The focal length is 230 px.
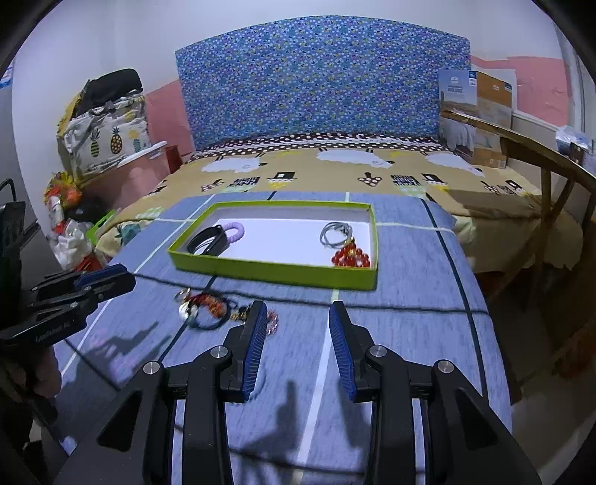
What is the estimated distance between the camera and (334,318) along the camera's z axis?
0.106 metres

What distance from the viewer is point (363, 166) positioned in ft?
2.689

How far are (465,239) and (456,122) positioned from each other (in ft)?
2.932

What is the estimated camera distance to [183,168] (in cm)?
108.4

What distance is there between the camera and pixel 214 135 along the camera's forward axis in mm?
1352

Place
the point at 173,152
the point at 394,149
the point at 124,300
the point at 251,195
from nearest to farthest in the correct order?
the point at 124,300, the point at 251,195, the point at 394,149, the point at 173,152

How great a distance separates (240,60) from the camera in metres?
1.025

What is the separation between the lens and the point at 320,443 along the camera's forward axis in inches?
4.88

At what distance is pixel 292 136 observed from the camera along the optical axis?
128.4cm

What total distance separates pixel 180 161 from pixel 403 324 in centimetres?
157.7

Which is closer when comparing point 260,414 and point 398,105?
point 260,414

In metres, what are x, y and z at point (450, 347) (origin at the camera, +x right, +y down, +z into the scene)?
(0.147, 0.093, 0.168)

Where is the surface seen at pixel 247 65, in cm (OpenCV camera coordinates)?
(-29.9, -113.1, 104.7)

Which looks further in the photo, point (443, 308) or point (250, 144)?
point (250, 144)

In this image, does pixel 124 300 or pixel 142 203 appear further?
pixel 142 203

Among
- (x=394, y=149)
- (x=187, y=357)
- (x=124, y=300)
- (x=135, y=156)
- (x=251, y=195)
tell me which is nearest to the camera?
(x=187, y=357)

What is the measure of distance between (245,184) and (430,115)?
4.060ft

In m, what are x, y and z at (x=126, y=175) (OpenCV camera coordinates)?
(-0.839, -0.370, 0.860)

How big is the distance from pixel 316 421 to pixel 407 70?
1580 millimetres

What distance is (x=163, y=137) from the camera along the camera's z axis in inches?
52.81

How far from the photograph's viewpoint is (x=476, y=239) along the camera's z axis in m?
0.475

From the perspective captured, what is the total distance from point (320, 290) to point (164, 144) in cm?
130.6

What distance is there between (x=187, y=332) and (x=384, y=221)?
322 mm
